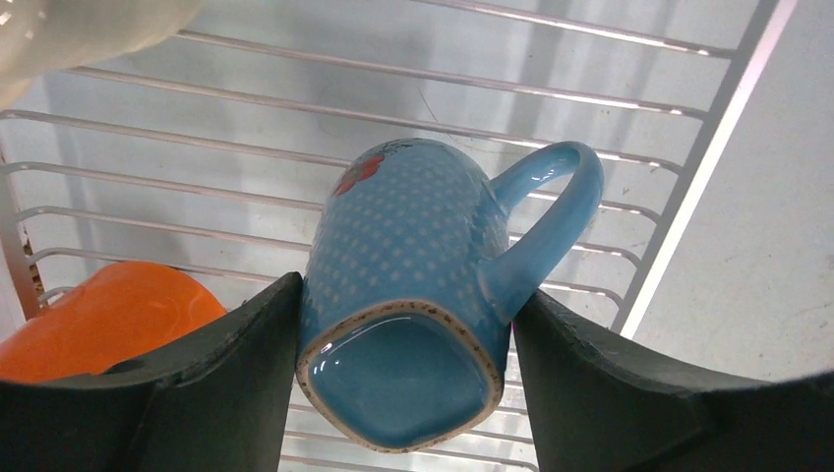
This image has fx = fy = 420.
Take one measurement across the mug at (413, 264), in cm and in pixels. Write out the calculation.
True size: about 6.7 cm
Edges: (321, 218), (514, 315)
Size in pixels = sqrt((514 - 321)^2 + (315 - 218)^2) = 216 px
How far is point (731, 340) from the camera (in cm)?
29.1
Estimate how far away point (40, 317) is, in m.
0.185
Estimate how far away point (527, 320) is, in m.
0.125
